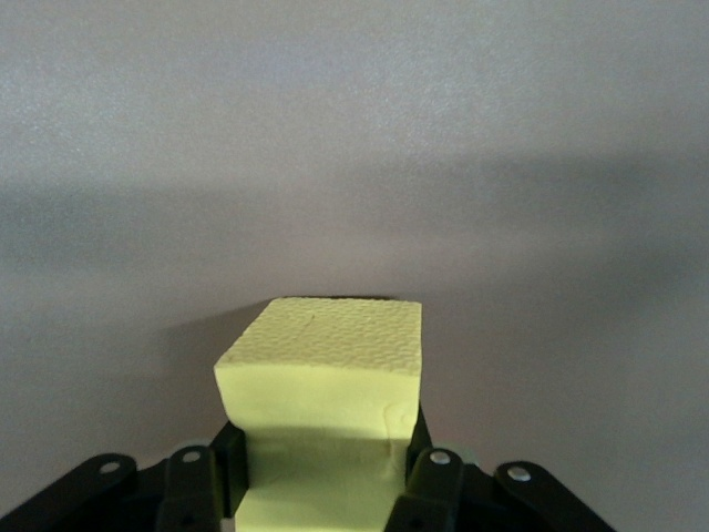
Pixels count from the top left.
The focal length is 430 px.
Operator: Hey, which is nearer the camera, the spot at (532, 507) or the spot at (512, 386)? Return JSON.
Robot: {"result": "spot at (532, 507)"}
Operator: Quick check: how far is the spot at (75, 146) from the spot at (233, 411), in inches? Return JSON.
Robot: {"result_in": 4.4}
Operator: depth of the spot at (421, 206)
Answer in inches. Return JSON.
Robot: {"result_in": 7.0}
Operator: Has the spot at (357, 409) got more than 7.1in of space between it and the camera? Return JSON.
Robot: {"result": false}
Operator: Camera distance of the spot at (75, 146), in inches? Return JSON.
Robot: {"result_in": 6.0}
Operator: The spot at (233, 411) — depth, in inches? Return JSON.
Robot: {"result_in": 4.8}
Operator: How far does the camera sit from the spot at (96, 78), in inches? Return JSON.
Robot: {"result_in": 5.8}
Operator: Give an estimate of the distance between the spot at (532, 507) and the spot at (357, 409). Answer in inches. Return JSON.
Robot: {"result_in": 1.9}
